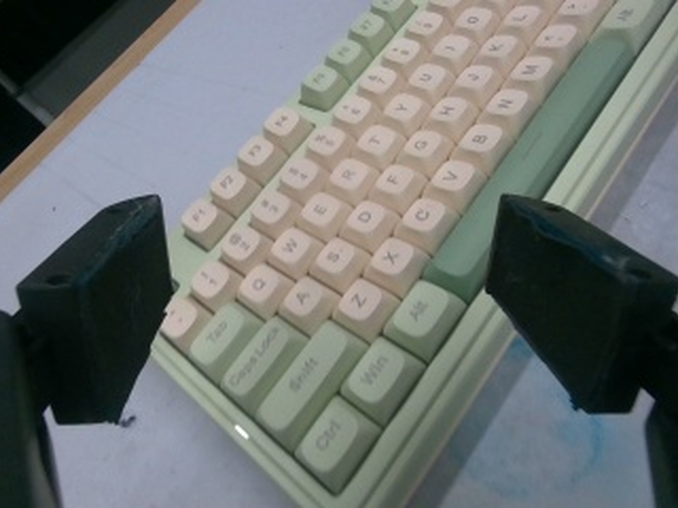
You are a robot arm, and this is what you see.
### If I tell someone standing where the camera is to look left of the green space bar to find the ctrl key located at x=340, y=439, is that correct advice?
yes

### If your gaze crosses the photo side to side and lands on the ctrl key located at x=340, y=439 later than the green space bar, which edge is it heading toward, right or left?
left

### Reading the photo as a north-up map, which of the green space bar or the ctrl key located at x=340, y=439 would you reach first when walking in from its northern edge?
the green space bar

